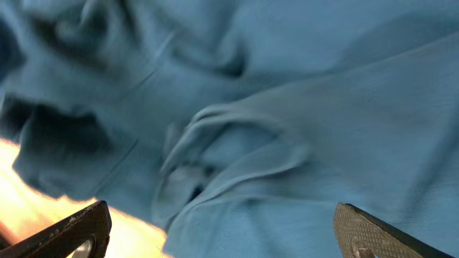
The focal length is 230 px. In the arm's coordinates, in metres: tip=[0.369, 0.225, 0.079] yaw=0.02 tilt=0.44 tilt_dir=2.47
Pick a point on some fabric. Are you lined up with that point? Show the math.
Fabric: at (294, 132)
Spot straight below the gripper: (266, 159)
Gap right in the picture ≈ 0.018 m
Gap up in the picture ≈ 0.022 m
Picture right, in the arm's axes = (cos(yaw), sin(yaw)) = (cos(0.02), sin(0.02)) = (1.000, 0.020)
Picture up, in the arm's axes = (-sin(yaw), cos(yaw)) = (-0.020, 1.000)
Move = gap right × picture right + gap up × picture up = 0.018 × (1.000, 0.020) + 0.022 × (-0.020, 1.000) = (0.018, 0.022) m
Goal = tip + move = (0.369, 0.225) + (0.018, 0.022) = (0.387, 0.247) m
Length of the move = √(0.018² + 0.022²) = 0.028 m
Lined up (within 0.02 m)? 0.028 ≥ 0.02, so no
